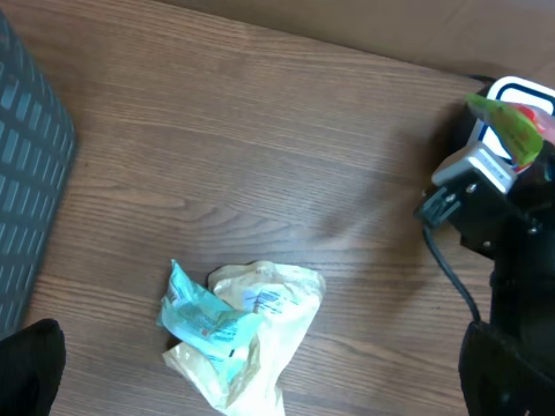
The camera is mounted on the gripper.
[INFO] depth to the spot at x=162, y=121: 0.47 m
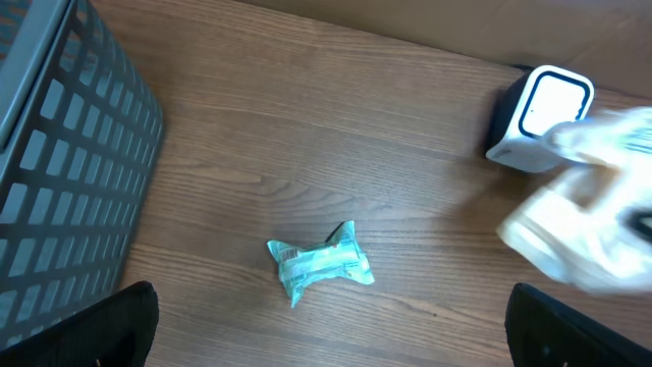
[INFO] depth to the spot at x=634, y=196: 0.28 m
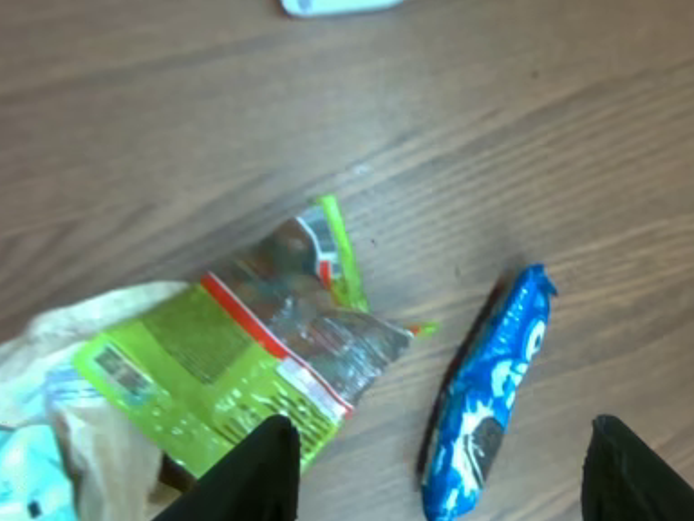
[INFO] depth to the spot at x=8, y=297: 0.40 m
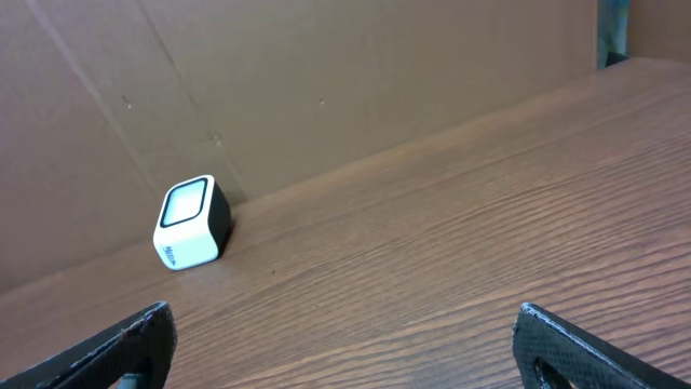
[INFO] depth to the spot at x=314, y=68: 0.57 m
